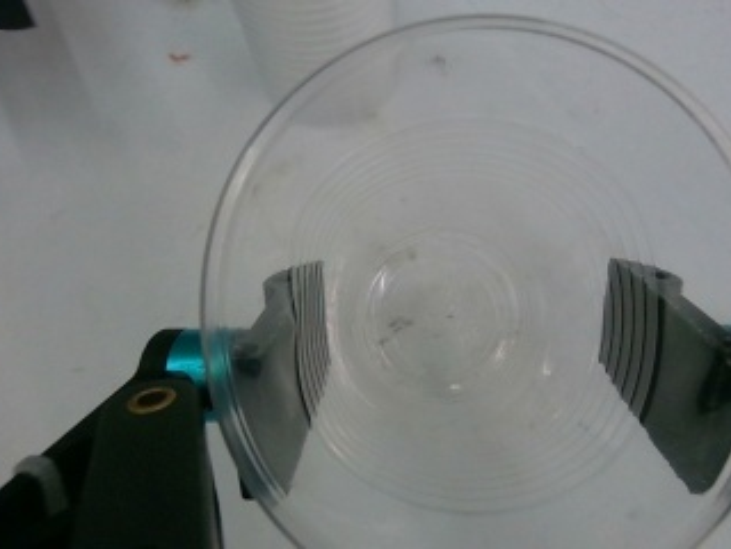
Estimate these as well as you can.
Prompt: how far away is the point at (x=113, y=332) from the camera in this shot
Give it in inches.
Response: about 8.4 inches

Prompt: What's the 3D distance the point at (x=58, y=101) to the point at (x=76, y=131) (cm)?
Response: about 2.3 centimeters

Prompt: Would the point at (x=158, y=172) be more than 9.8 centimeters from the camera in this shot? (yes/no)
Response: yes

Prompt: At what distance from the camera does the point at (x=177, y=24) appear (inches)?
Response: about 11.0 inches

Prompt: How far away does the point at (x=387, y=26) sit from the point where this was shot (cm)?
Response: about 21.8 centimeters

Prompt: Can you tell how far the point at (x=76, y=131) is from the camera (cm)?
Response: about 25.6 centimeters

